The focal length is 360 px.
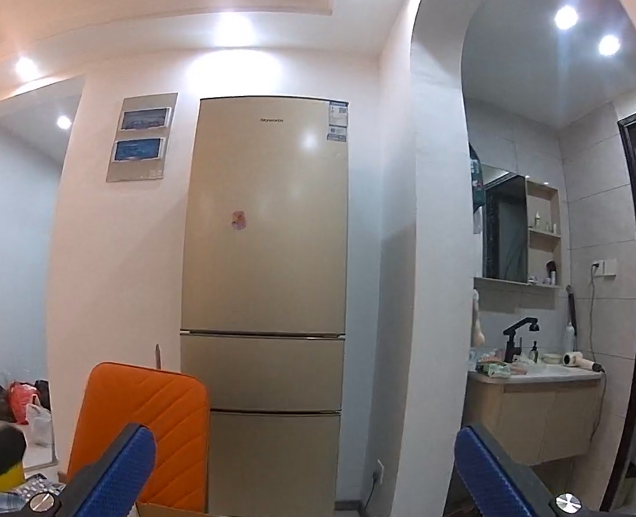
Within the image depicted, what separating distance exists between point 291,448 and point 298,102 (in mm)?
1155

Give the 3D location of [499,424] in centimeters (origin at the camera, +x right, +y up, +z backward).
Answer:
(72.1, -61.6, -116.4)

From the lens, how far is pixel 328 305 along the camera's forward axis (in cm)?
109.9

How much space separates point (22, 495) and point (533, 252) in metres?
2.19

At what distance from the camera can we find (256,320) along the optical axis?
1.07m

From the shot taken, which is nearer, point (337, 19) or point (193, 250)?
point (193, 250)

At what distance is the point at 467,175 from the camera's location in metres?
1.29

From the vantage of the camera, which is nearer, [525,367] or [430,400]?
[430,400]

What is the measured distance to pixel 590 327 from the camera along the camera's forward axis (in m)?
1.53

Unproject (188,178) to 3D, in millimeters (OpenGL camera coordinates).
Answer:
(-608, 396, -1612)

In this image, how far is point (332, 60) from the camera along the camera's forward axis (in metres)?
1.77

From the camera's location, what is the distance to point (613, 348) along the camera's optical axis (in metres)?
1.34

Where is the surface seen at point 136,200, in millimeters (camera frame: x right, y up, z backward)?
(-867, 310, -1575)

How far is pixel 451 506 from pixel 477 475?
1.94m

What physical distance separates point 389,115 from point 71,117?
2373 mm

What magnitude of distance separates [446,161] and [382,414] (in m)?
1.06

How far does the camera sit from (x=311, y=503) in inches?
39.69

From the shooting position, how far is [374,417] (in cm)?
150.7

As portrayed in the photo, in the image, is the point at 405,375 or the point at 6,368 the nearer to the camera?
the point at 405,375

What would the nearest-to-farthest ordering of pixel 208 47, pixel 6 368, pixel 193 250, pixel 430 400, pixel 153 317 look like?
pixel 193 250
pixel 430 400
pixel 153 317
pixel 208 47
pixel 6 368

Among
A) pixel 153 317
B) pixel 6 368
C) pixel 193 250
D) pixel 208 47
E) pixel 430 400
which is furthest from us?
pixel 6 368

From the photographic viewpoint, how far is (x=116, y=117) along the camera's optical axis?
1616 mm

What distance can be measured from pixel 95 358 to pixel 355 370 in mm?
1273
